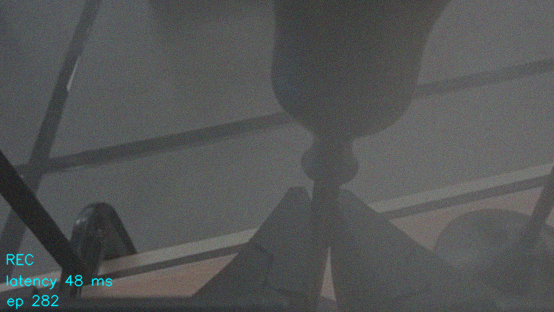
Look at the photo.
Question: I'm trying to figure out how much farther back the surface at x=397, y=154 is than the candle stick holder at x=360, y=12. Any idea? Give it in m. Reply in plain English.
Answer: The surface at x=397, y=154 sits 1.35 m further back.

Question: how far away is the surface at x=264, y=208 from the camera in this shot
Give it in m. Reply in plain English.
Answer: 1.32 m, roughly.

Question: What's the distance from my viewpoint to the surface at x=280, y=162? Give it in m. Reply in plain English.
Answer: I'd estimate 1.44 m.

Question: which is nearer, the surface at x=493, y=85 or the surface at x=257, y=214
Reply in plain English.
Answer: That's the surface at x=257, y=214.

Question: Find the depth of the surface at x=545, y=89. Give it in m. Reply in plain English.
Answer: That's 1.54 m.

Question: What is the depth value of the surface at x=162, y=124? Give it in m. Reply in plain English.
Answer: Looks like 1.63 m.

